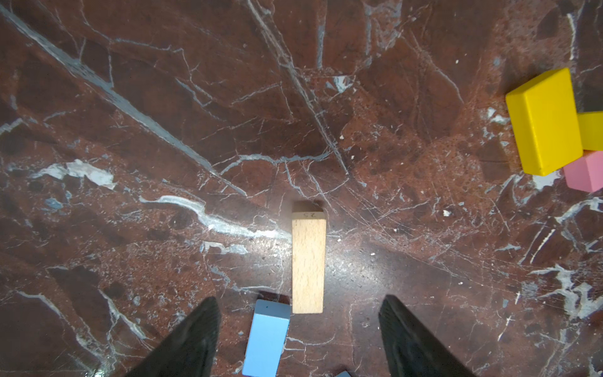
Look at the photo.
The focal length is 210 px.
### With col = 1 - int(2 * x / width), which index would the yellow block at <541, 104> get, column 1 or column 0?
column 0

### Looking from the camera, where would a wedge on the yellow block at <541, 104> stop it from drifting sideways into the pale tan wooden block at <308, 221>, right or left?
left

